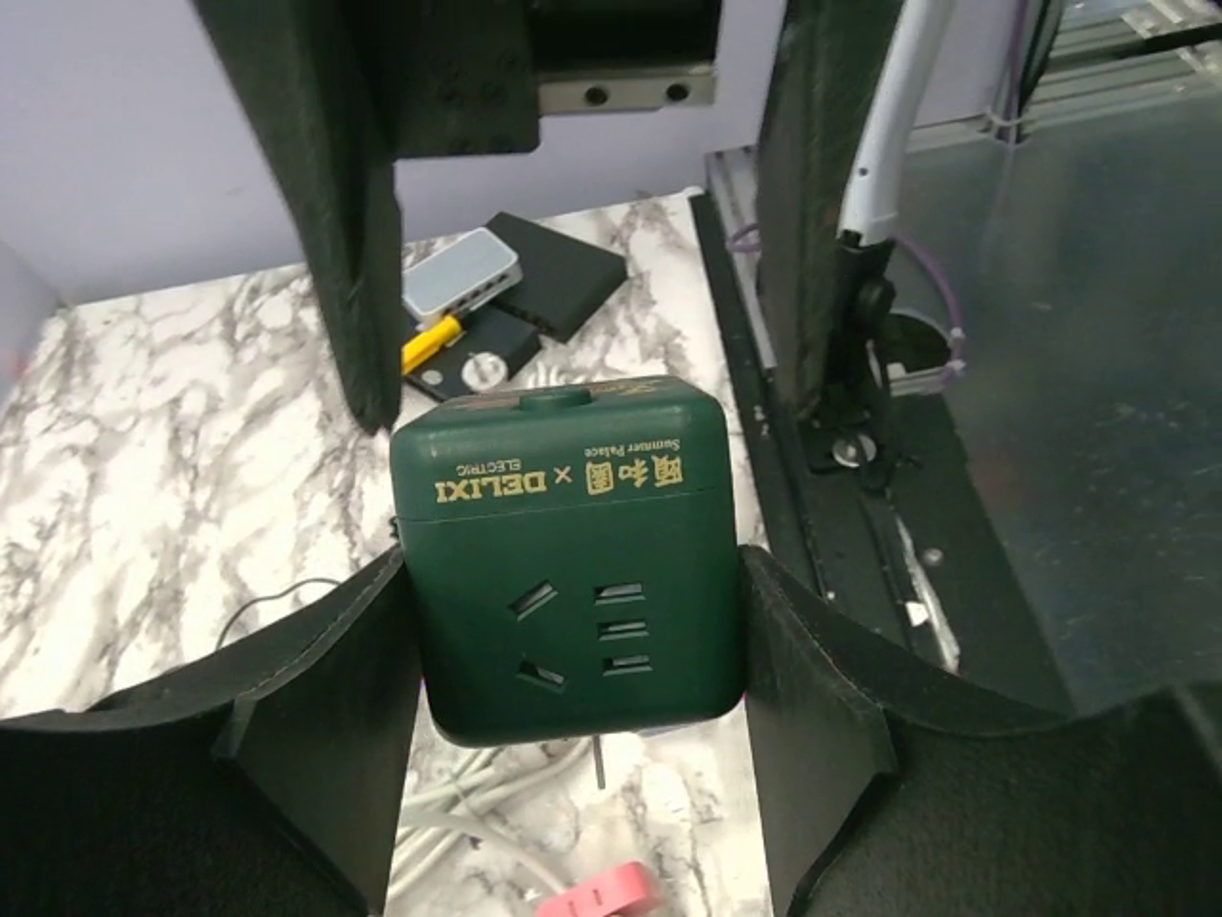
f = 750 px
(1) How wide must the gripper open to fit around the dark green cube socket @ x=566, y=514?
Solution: I'd put it at 5 centimeters.
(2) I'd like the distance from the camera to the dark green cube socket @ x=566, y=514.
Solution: I'd say 12 centimeters.
